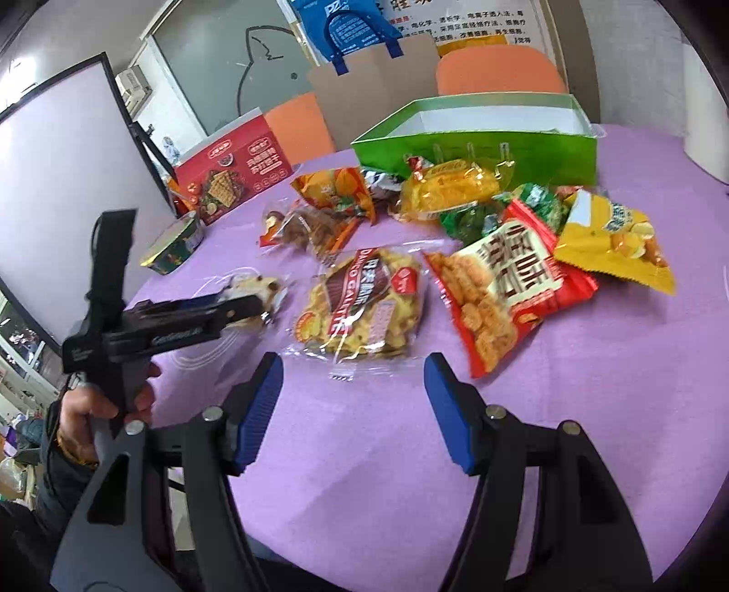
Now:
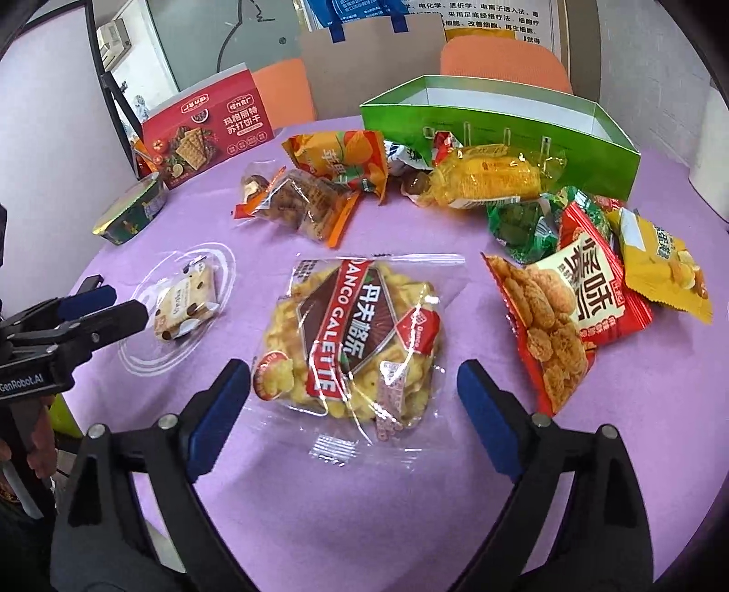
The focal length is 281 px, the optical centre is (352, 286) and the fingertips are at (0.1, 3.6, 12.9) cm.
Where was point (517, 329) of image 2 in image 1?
[450, 305]
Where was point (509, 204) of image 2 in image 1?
[466, 210]
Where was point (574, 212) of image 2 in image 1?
[515, 206]
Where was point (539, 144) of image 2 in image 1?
[499, 151]
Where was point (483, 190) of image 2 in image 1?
[441, 202]
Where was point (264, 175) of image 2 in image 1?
[281, 210]
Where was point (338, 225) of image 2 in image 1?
[336, 246]
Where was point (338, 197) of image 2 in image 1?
[335, 224]
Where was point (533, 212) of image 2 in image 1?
[483, 213]
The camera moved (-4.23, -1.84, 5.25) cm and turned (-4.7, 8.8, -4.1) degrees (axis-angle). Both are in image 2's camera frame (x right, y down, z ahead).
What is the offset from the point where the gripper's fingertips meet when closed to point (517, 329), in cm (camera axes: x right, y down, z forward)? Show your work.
Match in image 1: (450, 305)
Lens distortion: too large to triangulate
Depth ≈ 10.9 cm
Right of the camera ≈ 7.4 cm
Down from the camera ≈ 1.9 cm
From the fingertips = (right, down, depth) - fingertips = (7.4, 1.9, 10.9) - (0.1, 3.6, 12.9) = (7.3, -1.7, -2.0) cm
Between the fingers? no
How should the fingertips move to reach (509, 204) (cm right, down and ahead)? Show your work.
Match in image 1: (466, 210)
Lens distortion: too large to triangulate
Depth ≈ 15.6 cm
Right of the camera ≈ 10.2 cm
Down from the camera ≈ -5.3 cm
From the fingertips = (right, down, depth) - fingertips = (10.2, -5.3, 15.6) - (0.1, 3.6, 12.9) = (10.1, -8.9, 2.7) cm
Between the fingers? no
